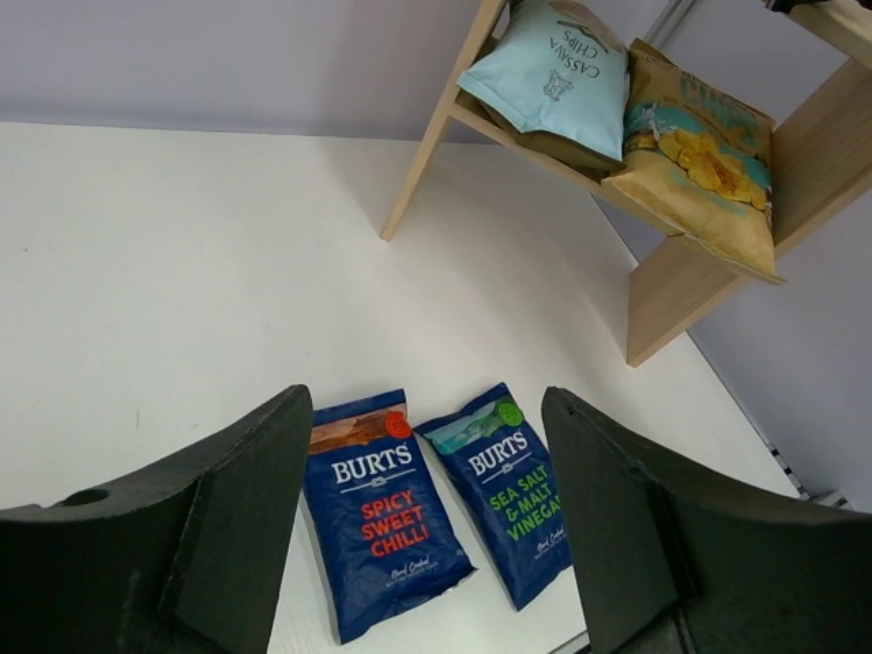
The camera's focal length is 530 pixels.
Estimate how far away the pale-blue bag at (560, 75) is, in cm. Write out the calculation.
True size ≈ 14.5 cm
Edges: (504, 33), (622, 121)
Size in the image = sqrt((622 - 504)^2 + (121 - 33)^2) = 147 px
Depth = focal length * true size / size in the image = 530 * 14.5 / 147 = 52.3 cm
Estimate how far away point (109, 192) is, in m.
0.580
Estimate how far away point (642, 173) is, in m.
0.509
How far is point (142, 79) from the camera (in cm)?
61.4
